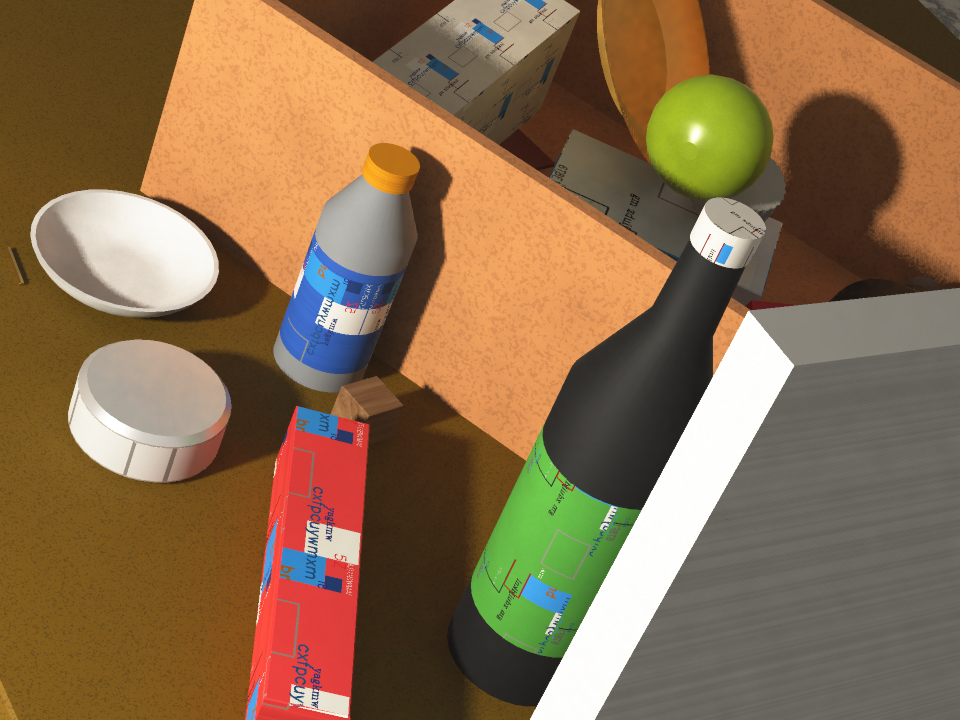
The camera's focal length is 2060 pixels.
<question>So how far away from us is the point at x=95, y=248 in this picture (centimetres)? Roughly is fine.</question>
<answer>125</answer>
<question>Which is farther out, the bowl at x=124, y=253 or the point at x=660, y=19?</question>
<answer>point at x=660, y=19</answer>
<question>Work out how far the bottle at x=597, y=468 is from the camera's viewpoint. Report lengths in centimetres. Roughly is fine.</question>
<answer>98</answer>
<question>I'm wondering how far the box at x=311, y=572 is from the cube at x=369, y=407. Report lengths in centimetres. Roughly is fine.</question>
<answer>16</answer>
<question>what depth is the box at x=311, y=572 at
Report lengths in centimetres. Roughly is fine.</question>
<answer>104</answer>
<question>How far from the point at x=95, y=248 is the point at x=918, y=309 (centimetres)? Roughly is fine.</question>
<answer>80</answer>
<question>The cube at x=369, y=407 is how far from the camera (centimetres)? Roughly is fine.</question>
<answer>118</answer>
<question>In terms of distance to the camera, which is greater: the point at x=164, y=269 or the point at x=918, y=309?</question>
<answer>point at x=164, y=269</answer>
